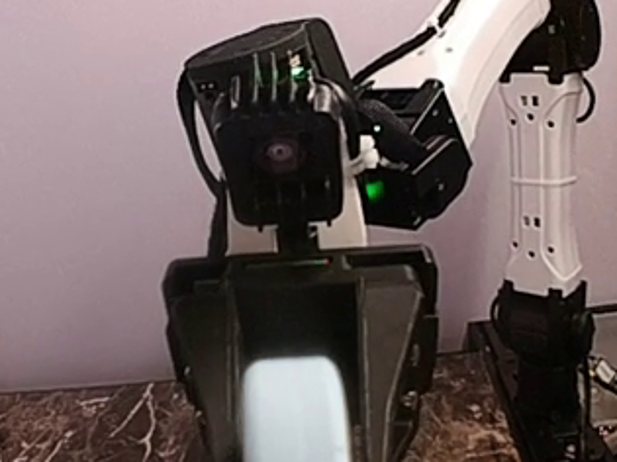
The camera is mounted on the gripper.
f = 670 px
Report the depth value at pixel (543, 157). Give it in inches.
21.0 inches.
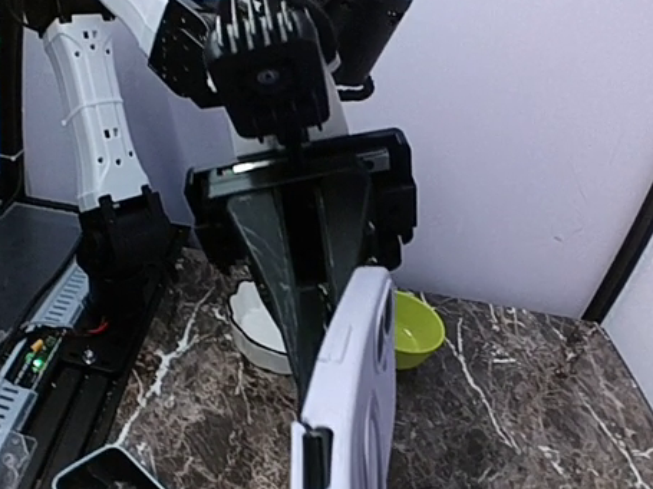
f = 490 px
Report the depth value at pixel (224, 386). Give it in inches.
18.7 inches.
